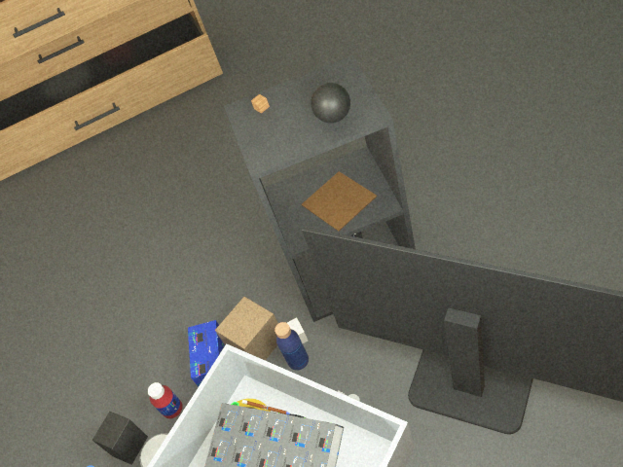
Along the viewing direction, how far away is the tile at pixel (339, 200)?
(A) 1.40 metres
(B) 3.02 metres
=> A
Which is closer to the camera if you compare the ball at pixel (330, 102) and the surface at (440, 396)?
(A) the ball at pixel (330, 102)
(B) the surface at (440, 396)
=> A
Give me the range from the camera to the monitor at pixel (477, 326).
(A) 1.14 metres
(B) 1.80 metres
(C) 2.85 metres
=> A
